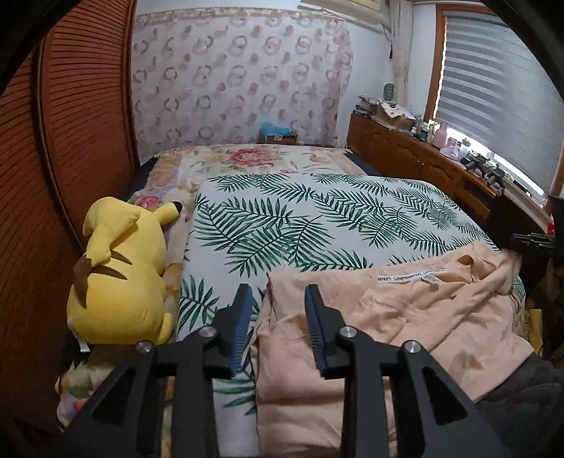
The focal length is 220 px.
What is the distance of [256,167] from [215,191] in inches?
31.89

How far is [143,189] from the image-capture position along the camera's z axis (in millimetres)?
787

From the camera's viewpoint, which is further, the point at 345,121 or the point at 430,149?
the point at 345,121

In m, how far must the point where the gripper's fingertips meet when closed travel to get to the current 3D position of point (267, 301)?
0.093

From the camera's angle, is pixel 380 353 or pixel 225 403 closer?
pixel 380 353

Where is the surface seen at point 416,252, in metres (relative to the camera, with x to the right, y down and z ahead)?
(0.225, 0.029, 0.306)

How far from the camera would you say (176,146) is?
6.044 ft

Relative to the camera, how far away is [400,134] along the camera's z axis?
1513 millimetres

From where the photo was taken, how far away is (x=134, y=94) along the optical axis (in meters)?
1.355

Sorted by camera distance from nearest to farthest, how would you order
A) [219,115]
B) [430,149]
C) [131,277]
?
1. [131,277]
2. [430,149]
3. [219,115]

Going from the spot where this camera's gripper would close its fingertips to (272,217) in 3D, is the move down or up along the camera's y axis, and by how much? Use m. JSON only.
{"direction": "up", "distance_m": 0.061}

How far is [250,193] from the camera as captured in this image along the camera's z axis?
392 mm

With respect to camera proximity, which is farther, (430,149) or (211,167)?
(430,149)

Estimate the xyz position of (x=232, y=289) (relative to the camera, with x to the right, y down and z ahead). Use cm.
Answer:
(-5.2, 6.1, 23.3)

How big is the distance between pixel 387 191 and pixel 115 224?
2.034 ft

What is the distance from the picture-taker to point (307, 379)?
5.42 inches

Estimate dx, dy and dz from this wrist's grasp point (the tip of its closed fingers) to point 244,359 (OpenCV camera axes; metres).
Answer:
(-0.032, 0.079, 0.042)

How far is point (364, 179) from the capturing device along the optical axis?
0.499 metres

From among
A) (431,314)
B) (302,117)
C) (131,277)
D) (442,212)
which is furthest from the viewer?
(302,117)

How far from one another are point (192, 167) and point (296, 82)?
1.458 meters

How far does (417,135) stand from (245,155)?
5.010 feet

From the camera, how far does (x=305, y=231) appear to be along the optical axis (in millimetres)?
321

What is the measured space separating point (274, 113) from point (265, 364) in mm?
2183

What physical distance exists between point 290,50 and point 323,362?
7.549ft

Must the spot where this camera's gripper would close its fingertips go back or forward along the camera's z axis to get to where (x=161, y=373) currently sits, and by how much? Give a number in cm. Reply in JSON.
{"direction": "back", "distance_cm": 7.1}

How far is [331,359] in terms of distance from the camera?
0.220 feet

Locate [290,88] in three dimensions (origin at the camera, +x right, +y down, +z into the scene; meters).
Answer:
(0.106, -1.425, 1.778)
